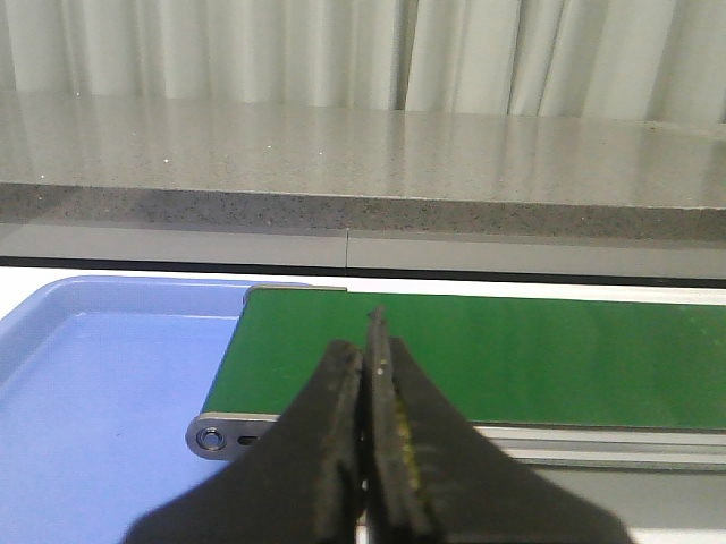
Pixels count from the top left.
Of the pair the surface at 317,91 and the blue tray seen at 79,387, the one farther out is the surface at 317,91.
As for the surface at 171,451 and the surface at 255,407, the farther away is the surface at 171,451.
The surface at 67,35 is at a depth of 106 cm.
